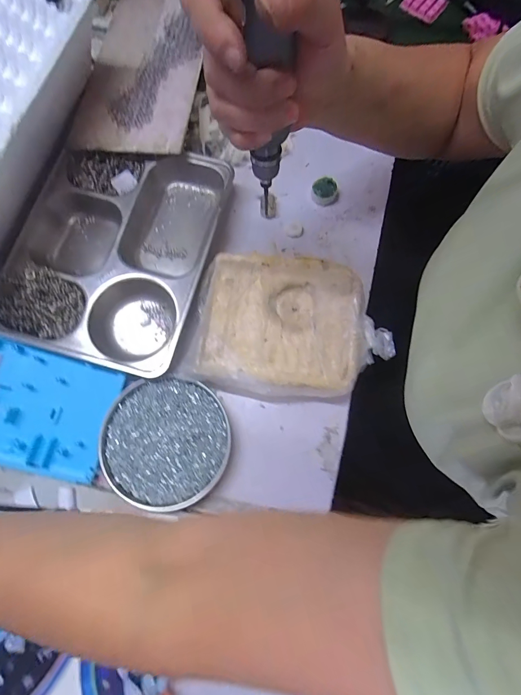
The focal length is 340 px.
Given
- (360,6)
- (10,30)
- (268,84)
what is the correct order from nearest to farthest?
(268,84) → (10,30) → (360,6)

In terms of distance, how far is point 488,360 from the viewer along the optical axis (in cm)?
25.3

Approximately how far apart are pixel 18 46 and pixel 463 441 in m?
0.539

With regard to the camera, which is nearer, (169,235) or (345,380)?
(345,380)

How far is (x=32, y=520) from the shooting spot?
0.905 ft

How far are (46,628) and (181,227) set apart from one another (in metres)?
0.408

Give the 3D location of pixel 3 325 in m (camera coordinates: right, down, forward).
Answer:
(-0.284, -0.024, 0.376)

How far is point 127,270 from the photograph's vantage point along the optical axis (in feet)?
1.289

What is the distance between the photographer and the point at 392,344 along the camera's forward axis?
36.5 cm

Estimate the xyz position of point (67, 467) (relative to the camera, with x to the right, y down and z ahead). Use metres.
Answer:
(-0.207, 0.129, 0.364)

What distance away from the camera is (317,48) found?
0.625 ft

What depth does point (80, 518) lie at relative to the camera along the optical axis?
0.922 feet

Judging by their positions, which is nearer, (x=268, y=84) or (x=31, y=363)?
(x=268, y=84)

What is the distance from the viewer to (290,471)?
380mm

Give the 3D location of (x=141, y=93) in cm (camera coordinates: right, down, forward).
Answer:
(-15.0, -32.1, 42.9)

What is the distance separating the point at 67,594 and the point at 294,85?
33.4 cm

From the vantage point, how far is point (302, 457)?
384 millimetres

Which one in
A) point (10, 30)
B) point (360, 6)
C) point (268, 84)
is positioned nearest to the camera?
point (268, 84)

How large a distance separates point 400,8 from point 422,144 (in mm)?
366

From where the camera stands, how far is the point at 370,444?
52.8 cm

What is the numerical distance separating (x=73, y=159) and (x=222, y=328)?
0.282 meters

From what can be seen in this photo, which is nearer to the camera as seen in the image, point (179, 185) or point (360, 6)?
point (179, 185)

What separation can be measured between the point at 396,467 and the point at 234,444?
26.9cm
